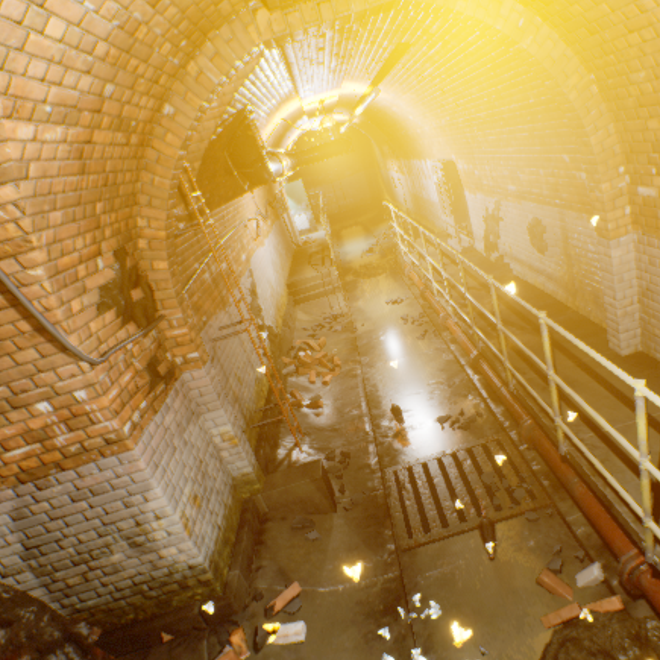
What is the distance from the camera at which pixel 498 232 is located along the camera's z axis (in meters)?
8.58

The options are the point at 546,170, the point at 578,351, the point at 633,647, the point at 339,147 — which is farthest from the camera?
the point at 339,147

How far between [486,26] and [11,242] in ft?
12.2

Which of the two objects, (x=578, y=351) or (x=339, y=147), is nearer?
(x=578, y=351)

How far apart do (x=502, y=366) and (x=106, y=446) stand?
4.12 metres

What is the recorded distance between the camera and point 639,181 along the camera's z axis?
4092 mm

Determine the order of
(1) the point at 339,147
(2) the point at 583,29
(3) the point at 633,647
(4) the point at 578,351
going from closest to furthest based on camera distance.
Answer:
(3) the point at 633,647
(2) the point at 583,29
(4) the point at 578,351
(1) the point at 339,147

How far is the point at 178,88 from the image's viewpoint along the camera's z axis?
4100mm

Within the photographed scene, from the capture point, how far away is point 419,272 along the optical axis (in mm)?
10413

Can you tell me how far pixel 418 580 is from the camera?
4.35 metres

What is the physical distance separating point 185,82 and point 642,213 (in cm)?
399

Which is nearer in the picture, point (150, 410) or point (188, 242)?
point (150, 410)

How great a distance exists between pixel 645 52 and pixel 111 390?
171 inches

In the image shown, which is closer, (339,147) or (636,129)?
(636,129)

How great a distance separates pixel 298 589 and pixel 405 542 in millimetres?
1247

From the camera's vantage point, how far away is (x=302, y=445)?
22.1 ft

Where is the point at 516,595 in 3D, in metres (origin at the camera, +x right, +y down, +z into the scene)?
(1.61, 2.29, 3.83)

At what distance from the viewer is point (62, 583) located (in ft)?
13.3

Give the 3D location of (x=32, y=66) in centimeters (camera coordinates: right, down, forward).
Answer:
(-122, -109, 232)

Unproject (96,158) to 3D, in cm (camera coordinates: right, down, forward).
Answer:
(-143, -105, 335)

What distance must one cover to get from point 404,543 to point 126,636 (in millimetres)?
2587

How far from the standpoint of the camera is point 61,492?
3736 millimetres

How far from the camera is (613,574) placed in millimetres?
3550
